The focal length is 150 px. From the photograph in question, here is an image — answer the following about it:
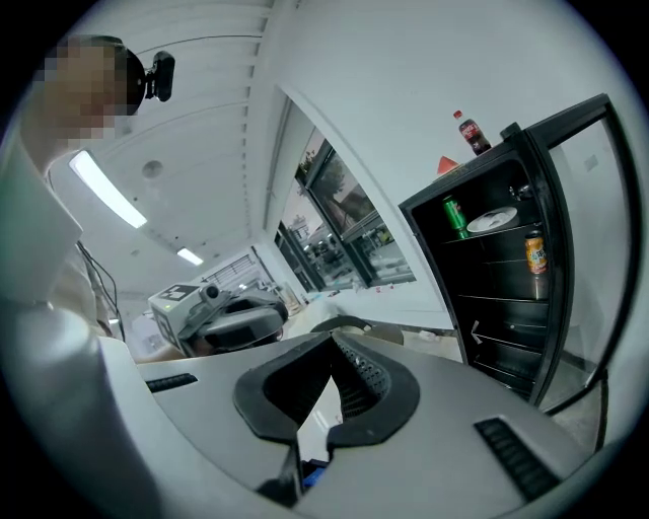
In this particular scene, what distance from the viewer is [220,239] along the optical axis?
346.4cm

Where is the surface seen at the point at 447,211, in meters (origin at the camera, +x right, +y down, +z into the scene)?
(0.385, -0.155, 0.423)

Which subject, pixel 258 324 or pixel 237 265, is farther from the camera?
pixel 237 265

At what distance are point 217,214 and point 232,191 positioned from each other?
25.98 inches

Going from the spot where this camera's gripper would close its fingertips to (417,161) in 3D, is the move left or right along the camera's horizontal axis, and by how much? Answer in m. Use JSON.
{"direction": "right", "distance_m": 0.406}

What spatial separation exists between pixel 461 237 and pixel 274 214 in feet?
10.303

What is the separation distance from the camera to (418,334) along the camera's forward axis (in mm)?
1138

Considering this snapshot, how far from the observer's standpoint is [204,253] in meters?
3.306

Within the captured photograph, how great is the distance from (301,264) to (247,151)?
89.88 inches

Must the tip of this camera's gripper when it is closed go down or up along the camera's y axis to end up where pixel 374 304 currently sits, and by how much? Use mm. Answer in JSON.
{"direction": "down", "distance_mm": 412}

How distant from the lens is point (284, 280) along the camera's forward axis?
4.214 meters

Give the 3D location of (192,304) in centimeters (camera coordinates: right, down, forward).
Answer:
(-17.4, 5.8, 14.8)

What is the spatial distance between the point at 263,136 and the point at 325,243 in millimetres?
1725

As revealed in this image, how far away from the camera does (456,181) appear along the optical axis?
0.829 ft

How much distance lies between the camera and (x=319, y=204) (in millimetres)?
1819

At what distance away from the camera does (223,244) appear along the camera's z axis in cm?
367.0

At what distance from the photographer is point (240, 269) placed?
4612mm

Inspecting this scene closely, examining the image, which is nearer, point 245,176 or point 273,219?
point 245,176

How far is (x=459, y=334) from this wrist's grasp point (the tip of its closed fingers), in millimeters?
645

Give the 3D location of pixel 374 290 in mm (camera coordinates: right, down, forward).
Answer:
(482, 357, 1641)

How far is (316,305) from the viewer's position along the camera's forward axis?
2.294m

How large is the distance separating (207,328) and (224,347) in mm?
26

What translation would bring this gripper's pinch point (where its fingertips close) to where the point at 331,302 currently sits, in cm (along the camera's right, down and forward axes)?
(0.6, 63.7, 221.2)

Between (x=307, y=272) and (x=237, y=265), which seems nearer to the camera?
(x=307, y=272)

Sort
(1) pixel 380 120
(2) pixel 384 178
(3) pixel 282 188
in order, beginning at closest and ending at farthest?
(1) pixel 380 120
(2) pixel 384 178
(3) pixel 282 188

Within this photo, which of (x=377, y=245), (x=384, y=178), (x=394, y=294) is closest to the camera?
(x=384, y=178)

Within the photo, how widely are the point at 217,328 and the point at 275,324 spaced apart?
61 millimetres
